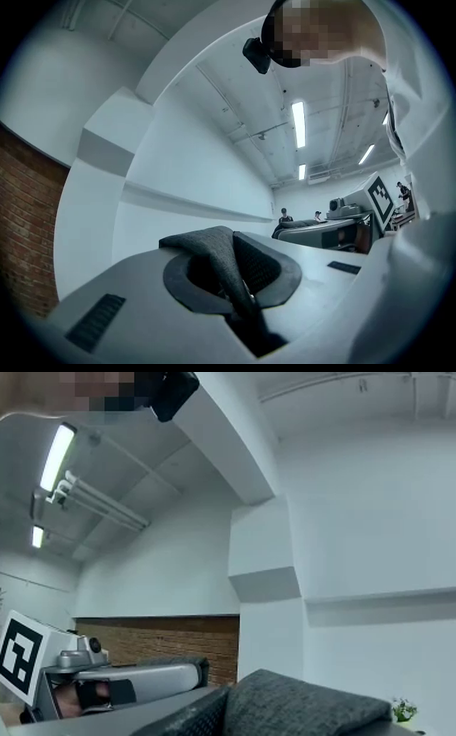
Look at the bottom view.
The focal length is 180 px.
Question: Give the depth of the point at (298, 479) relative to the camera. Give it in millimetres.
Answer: Roughly 1442 mm.

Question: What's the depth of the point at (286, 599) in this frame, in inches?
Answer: It's 40.0 in away.

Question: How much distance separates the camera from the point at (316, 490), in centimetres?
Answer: It's roughly 129.6 cm from the lens.

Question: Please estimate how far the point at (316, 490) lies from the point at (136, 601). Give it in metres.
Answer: ~2.311 m

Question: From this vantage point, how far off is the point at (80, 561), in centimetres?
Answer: Its depth is about 496.7 cm.

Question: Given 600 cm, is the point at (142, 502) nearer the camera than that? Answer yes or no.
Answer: yes

